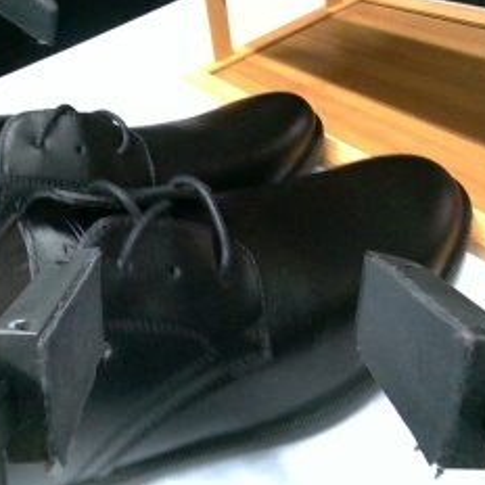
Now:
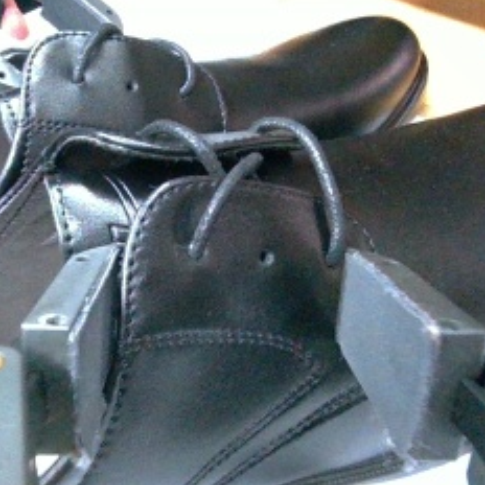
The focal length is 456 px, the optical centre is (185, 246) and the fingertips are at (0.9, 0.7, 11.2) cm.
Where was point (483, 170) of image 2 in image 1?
[342, 211]
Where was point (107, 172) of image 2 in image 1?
[66, 217]
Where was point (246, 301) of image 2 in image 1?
[160, 301]
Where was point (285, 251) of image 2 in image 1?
[188, 267]
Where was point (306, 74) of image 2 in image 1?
[222, 137]
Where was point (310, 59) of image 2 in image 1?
[226, 126]
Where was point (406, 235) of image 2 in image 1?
[280, 255]
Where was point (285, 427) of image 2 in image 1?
[188, 394]
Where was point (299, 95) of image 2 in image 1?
[217, 153]
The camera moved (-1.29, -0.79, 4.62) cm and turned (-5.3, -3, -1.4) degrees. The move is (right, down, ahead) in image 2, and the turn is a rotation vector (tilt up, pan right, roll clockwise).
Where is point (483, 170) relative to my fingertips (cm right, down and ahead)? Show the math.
In image 1: (342, 211)
Lens distortion: small
Corrected for the turn = (342, 211) rotated by (5.3, 3, 1.4) degrees = (373, 171)
Parallax in x = 373 − 483 = -110 px
Pixels from centre = 373 − 185 = 188 px
Depth = (focal length × move right − pixels from centre × move ahead) ÷ parallax = (456 × (-1.29) − 188 × 4.62) ÷ (-110) = (-588.24 − 868.56) ÷ (-110) = -1456.8 ÷ (-110) = 13.2 cm
Right of the camera = (x − centre x) × depth ÷ focal length = (483 − 185) × 13.2 ÷ 456 = 8.6 cm
Down from the camera = (y − centre y) × depth ÷ focal length = (170 − 246) × 13.2 ÷ 456 = -2.2 cm
Offset = (right, down, depth) − fingertips = (8.6, -2.2, 13.2) − (0.9, 0.7, 11.2) = (7.7, -2.9, 2.0) cm
Between the fingers? no
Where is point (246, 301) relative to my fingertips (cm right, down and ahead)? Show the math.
In image 1: (160, 301)
Lens distortion: small
Corrected for the turn = (160, 301) rotated by (5.3, 3, 1.4) degrees = (183, 258)
Parallax in x = 183 − 246 = -63 px
Pixels from centre = 183 − 185 = -2 px
Depth = (focal length × move right − pixels from centre × move ahead) ÷ parallax = (456 × (-1.29) − (-2) × 4.62) ÷ (-63) = (-588.24 − (-9.24)) ÷ (-63) = -579 ÷ (-63) = 9.2 cm
Right of the camera = (x − centre x) × depth ÷ focal length = (246 − 185) × 9.2 ÷ 456 = 1.2 cm
Down from the camera = (y − centre y) × depth ÷ focal length = (301 − 246) × 9.2 ÷ 456 = 1.1 cm
Offset = (right, down, depth) − fingertips = (1.2, 1.1, 9.2) − (0.9, 0.7, 11.2) = (0.3, 0.4, -2.0) cm
Between the fingers? yes
